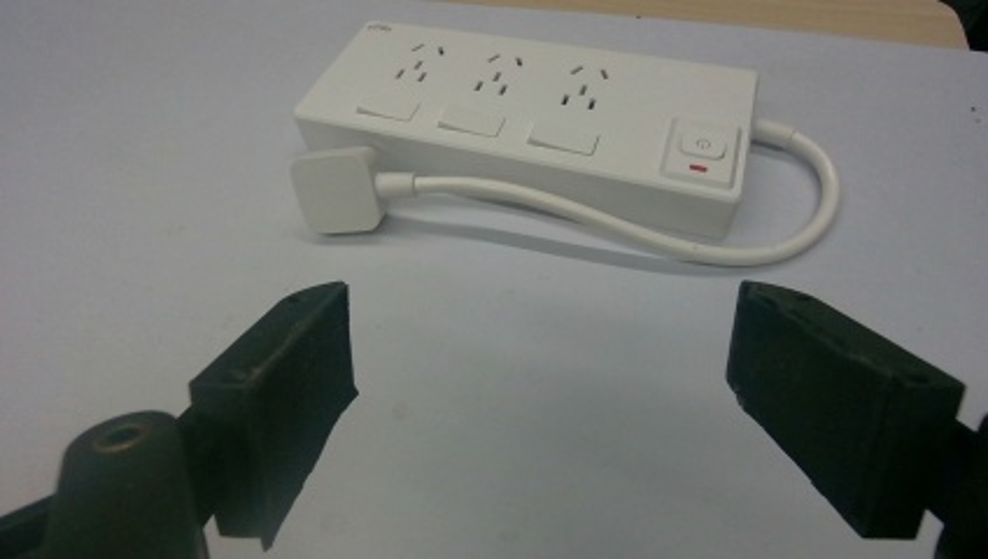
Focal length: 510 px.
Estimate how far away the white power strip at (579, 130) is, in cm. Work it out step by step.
Actual span ≈ 21.4 cm
Edges: (300, 127), (752, 133)
Span in the image = √((752 − 300)² + (133 − 127)²) = 452 px
Depth = focal length × actual span ÷ span in the image = 510 × 21.4 ÷ 452 = 24.1 cm
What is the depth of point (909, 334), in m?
0.188
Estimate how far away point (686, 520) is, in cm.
16.0
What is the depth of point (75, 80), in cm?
33.1
